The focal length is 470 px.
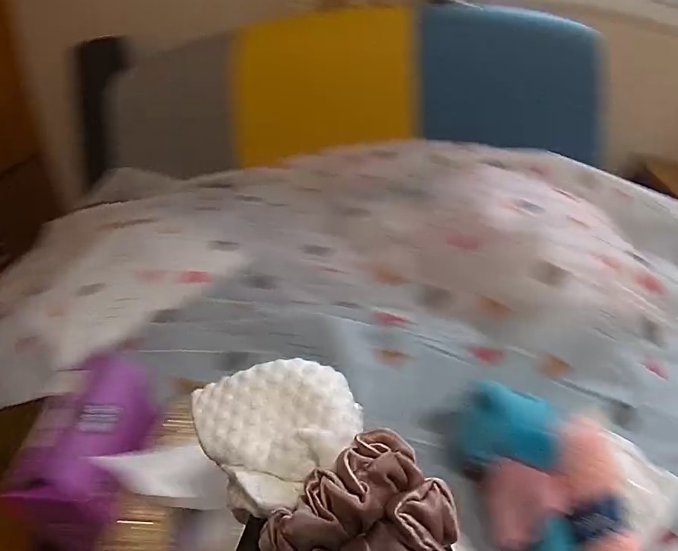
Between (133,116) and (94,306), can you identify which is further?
(133,116)

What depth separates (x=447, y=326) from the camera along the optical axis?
0.478 metres

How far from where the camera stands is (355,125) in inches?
36.44

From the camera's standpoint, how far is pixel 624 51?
3.111 ft

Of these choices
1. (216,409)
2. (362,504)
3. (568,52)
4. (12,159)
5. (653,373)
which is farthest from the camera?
(12,159)

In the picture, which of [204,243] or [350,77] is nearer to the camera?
[204,243]

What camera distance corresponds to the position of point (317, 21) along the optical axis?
35.49 inches

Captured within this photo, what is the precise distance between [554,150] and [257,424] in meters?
0.899

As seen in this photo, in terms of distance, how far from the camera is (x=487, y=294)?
0.488m

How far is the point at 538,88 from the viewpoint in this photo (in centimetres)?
81.8

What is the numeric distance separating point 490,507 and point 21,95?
1752 millimetres

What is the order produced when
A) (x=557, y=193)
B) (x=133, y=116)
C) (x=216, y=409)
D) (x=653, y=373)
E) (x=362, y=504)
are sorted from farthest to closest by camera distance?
1. (x=133, y=116)
2. (x=557, y=193)
3. (x=653, y=373)
4. (x=216, y=409)
5. (x=362, y=504)

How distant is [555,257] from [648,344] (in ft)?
0.449

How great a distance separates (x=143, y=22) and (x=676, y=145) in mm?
1486

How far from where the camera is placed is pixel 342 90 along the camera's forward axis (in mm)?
913

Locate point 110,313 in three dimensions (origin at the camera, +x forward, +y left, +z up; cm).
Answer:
(54.5, 28.9, -3.5)

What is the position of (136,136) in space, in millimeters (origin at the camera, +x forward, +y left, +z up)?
(1061, 489, 371)

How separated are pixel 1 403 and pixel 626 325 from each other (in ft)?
2.312

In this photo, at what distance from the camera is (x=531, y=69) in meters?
0.814

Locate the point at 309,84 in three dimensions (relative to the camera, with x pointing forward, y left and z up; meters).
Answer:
(0.925, 0.060, 0.407)

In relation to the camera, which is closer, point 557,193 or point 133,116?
point 557,193

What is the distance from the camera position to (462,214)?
1.962 ft

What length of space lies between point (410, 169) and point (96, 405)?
67.6 centimetres
